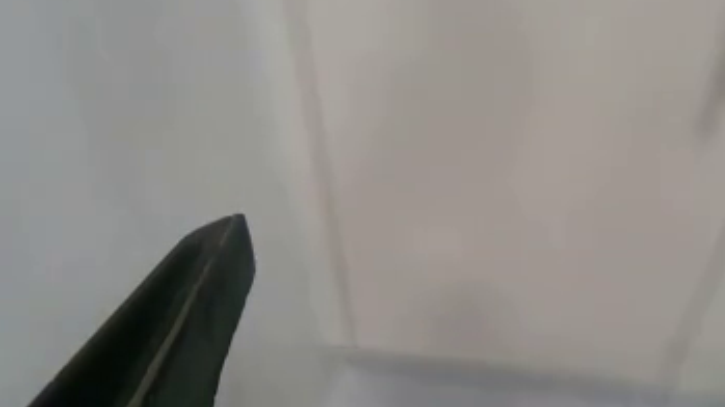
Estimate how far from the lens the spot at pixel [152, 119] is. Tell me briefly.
That's 39.2 cm.
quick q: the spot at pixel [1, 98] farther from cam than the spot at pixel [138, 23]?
no
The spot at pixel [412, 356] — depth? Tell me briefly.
The depth is 80.4 cm.
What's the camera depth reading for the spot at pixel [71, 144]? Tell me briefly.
About 33.5 cm from the camera.
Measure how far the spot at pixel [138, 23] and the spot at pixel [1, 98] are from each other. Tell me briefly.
I'd say 9.2 cm.
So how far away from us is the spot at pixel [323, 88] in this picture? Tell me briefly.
Estimated at 57.3 cm.
